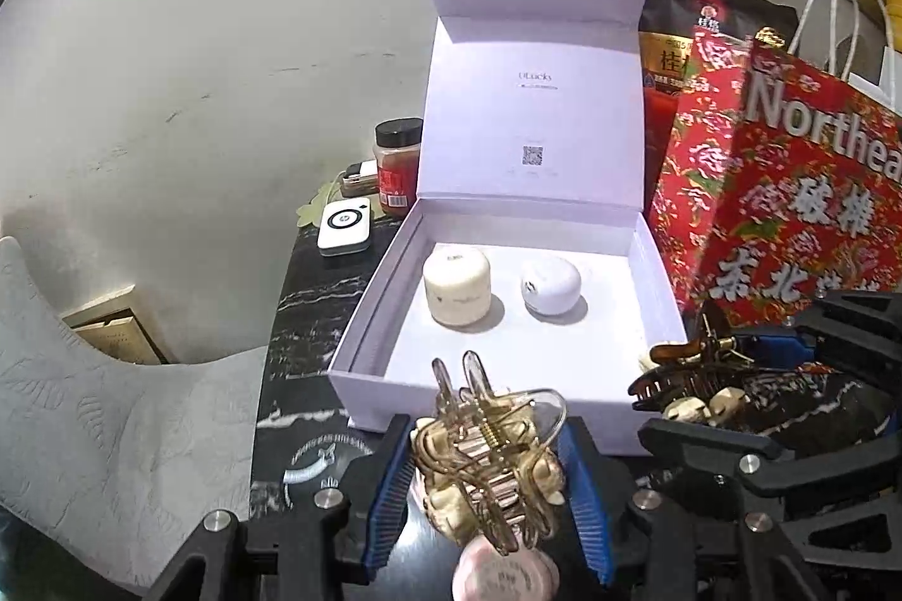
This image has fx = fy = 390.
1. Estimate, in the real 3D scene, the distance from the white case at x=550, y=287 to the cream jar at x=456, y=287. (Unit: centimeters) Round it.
7cm
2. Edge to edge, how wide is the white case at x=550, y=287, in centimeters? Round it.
5cm
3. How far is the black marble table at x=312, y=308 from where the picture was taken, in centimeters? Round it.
34cm
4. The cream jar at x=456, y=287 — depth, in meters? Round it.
0.29m
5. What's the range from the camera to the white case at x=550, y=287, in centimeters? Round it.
30cm
